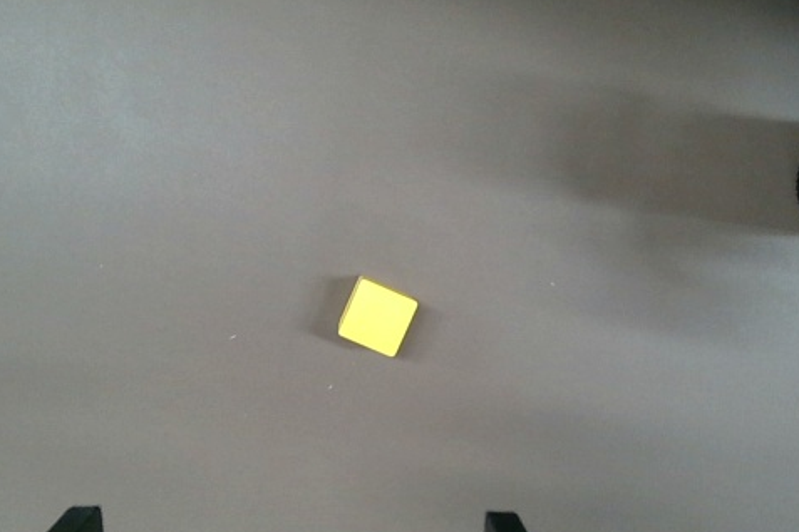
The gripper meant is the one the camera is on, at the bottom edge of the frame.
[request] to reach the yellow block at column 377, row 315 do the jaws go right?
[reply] yes
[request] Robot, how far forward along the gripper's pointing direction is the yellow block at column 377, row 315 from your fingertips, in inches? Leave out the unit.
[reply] 14.3
